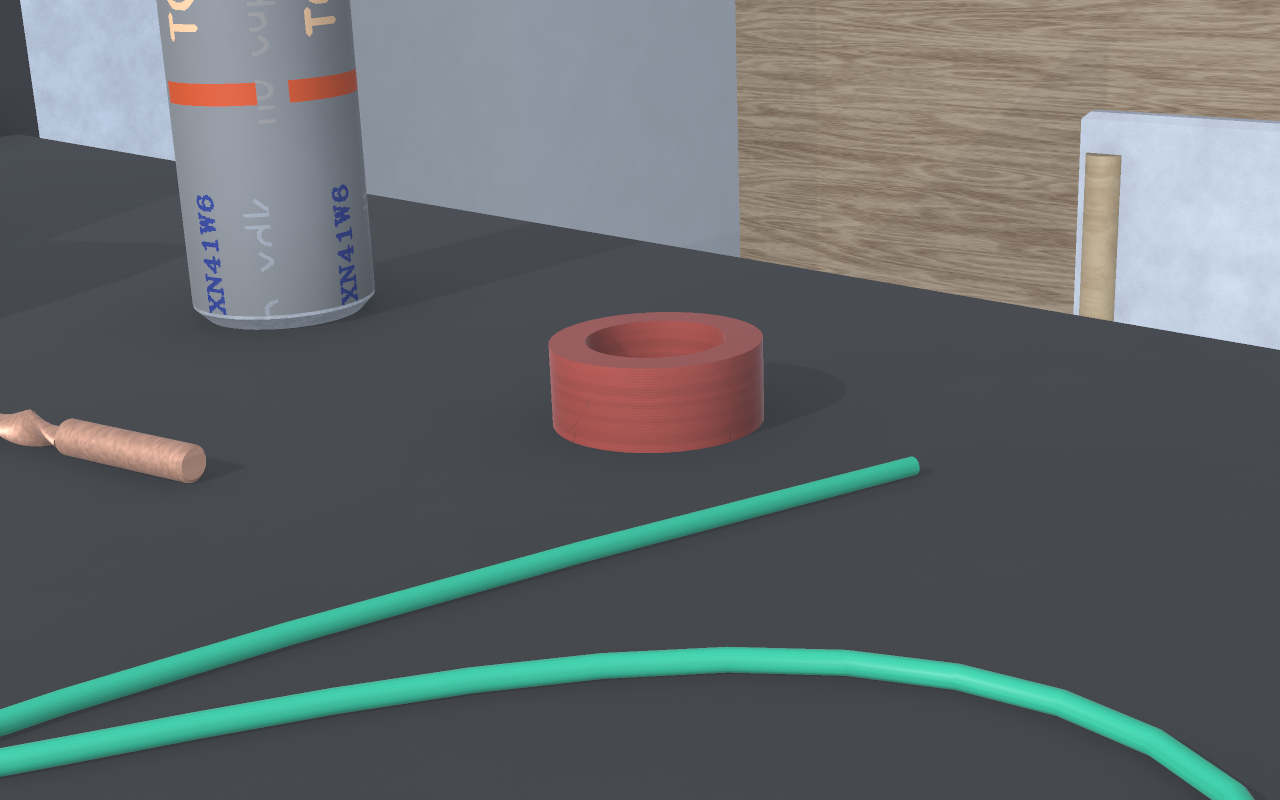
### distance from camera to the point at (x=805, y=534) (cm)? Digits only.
31.2

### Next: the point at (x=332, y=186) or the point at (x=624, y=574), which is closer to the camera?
point at (x=624, y=574)

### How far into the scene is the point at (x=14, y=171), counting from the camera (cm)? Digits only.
77.9

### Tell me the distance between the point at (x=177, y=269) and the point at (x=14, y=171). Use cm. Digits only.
26.8

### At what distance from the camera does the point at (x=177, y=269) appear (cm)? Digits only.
55.7

